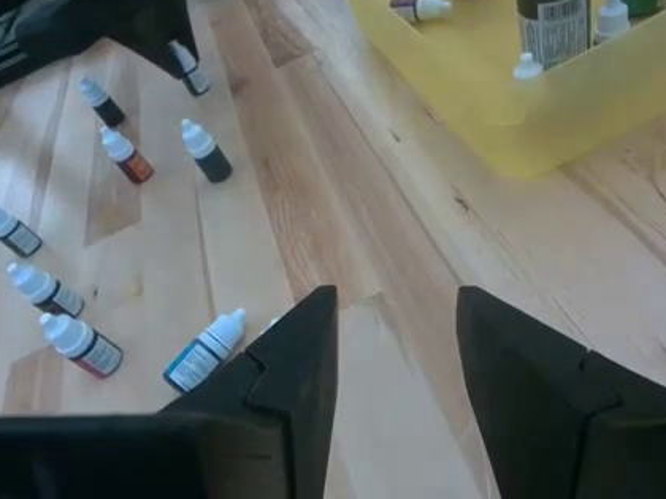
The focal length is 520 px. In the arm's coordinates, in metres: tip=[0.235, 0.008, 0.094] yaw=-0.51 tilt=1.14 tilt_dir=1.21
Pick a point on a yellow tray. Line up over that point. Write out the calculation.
Yellow tray: pixel (535, 121)
Where the gripper would land: (469, 469)
Error right in the image ≈ 0.057 m
Error up in the image ≈ 0.135 m
Image right, in the arm's axes = (cos(yaw), sin(yaw)) = (cos(-0.51), sin(-0.51)) = (0.873, -0.488)
Image up, in the arm's axes = (-sin(yaw), cos(yaw)) = (0.488, 0.873)
Move = error right × image right + error up × image up = 0.057 × (0.873, -0.488) + 0.135 × (0.488, 0.873) = (0.116, 0.090) m
Goal = tip + move = (0.235, 0.008) + (0.116, 0.090) = (0.351, 0.098) m
Length of the move = √(0.116² + 0.090²) = 0.147 m
Lined up before moving (within 0.02 m)? 0.147 ≥ 0.02, so no
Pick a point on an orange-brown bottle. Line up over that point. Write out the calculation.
Orange-brown bottle: pixel (122, 152)
Where the gripper would land: (469, 469)
Error right in the image ≈ -0.213 m
Error up in the image ≈ 0.228 m
Image right, in the arm's axes = (cos(yaw), sin(yaw)) = (cos(-0.51), sin(-0.51)) = (0.873, -0.488)
Image up, in the arm's axes = (-sin(yaw), cos(yaw)) = (0.488, 0.873)
Move = error right × image right + error up × image up = -0.213 × (0.873, -0.488) + 0.228 × (0.488, 0.873) = (-0.075, 0.303) m
Goal = tip + move = (0.235, 0.008) + (-0.075, 0.303) = (0.160, 0.311) m
Length of the move = √((-0.075)² + 0.303²) = 0.312 m
Lined up before moving (within 0.02 m)? 0.312 ≥ 0.02, so no
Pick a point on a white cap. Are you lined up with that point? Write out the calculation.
White cap: pixel (612, 15)
Where the gripper would land: (469, 469)
Error right in the image ≈ 0.114 m
Error up in the image ≈ 0.204 m
Image right, in the arm's axes = (cos(yaw), sin(yaw)) = (cos(-0.51), sin(-0.51)) = (0.873, -0.488)
Image up, in the arm's axes = (-sin(yaw), cos(yaw)) = (0.488, 0.873)
Move = error right × image right + error up × image up = 0.114 × (0.873, -0.488) + 0.204 × (0.488, 0.873) = (0.199, 0.122) m
Goal = tip + move = (0.235, 0.008) + (0.199, 0.122) = (0.434, 0.130) m
Length of the move = √(0.199² + 0.122²) = 0.233 m
Lined up (within 0.02 m)? 0.233 ≥ 0.02, so no
